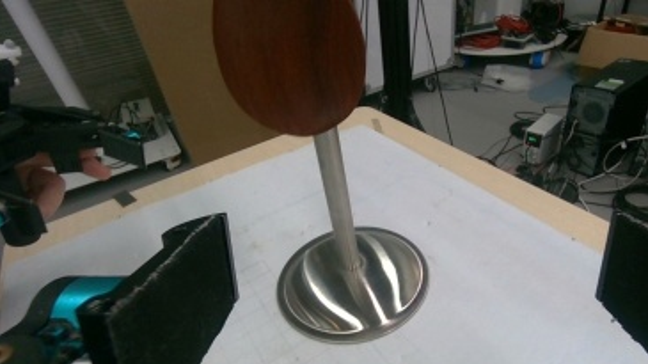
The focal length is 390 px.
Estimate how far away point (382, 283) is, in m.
0.361
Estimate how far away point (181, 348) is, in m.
0.068
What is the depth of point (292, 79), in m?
0.196
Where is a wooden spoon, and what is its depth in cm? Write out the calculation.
Position in the image: (290, 41)
Opposite edges: (221, 67), (364, 67)
Size in pixels = 364 - 221 = 143 px
True size: about 7.3 cm
Distance = focal length * true size / size in pixels = 390 * 7.3 / 143 = 19.9 cm
